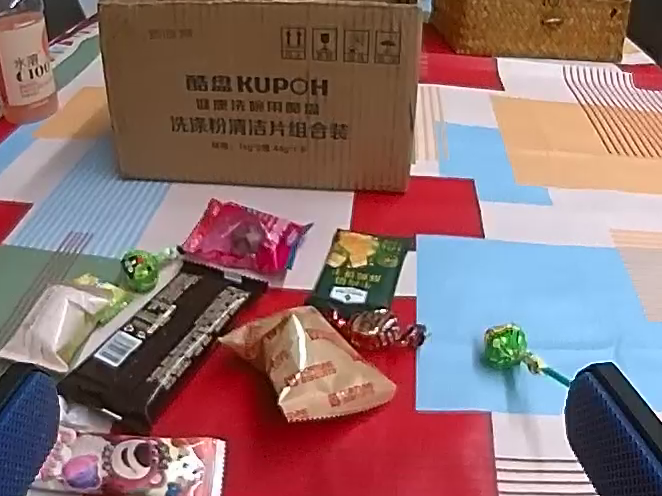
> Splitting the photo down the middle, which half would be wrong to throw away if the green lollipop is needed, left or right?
right
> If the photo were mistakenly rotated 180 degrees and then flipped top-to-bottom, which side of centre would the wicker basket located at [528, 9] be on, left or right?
left
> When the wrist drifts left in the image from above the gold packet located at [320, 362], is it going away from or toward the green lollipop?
away from
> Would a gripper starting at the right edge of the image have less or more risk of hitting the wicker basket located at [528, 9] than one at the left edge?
more
